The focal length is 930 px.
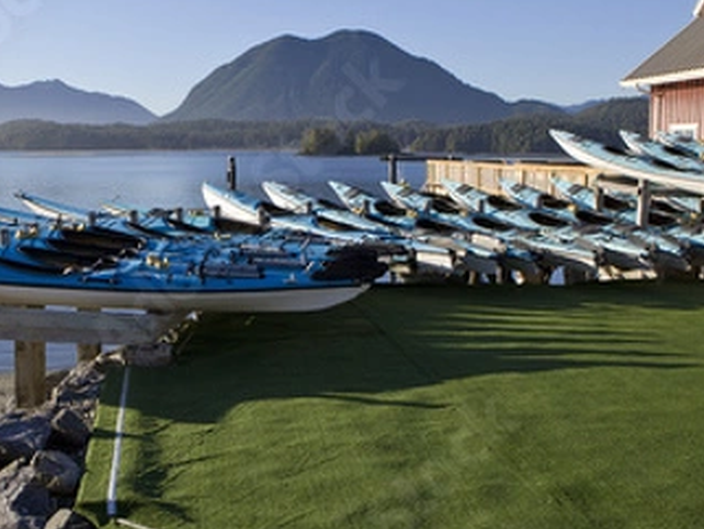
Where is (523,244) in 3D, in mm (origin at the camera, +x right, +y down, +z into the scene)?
(2751, -329, 15237)

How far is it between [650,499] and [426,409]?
7.48ft

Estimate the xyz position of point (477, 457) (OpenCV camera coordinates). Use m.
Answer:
(0.91, 1.41, 6.96)

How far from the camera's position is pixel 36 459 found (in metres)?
7.11

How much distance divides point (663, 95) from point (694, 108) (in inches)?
61.2

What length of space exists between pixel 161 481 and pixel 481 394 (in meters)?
3.10

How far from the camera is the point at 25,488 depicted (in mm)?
6771

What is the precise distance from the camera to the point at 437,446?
23.7ft

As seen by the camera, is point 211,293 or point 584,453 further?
point 211,293

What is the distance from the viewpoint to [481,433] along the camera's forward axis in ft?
24.5

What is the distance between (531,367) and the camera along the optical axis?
372 inches

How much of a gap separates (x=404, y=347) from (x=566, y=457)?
11.5 ft

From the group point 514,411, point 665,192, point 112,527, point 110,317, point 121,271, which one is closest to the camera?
point 112,527

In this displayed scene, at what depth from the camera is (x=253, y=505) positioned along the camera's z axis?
6332 mm

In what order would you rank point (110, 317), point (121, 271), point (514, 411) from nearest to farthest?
1. point (514, 411)
2. point (110, 317)
3. point (121, 271)

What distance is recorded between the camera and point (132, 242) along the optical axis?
14.7 metres

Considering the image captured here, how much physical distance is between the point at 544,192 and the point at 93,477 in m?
16.2

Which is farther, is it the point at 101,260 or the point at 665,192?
the point at 665,192

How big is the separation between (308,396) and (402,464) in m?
1.86

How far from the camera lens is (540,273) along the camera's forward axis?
15266 millimetres

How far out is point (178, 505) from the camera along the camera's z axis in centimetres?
640

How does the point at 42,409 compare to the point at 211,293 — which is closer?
the point at 42,409

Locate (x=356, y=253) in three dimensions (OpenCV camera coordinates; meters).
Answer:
(0.05, -0.14, 11.43)
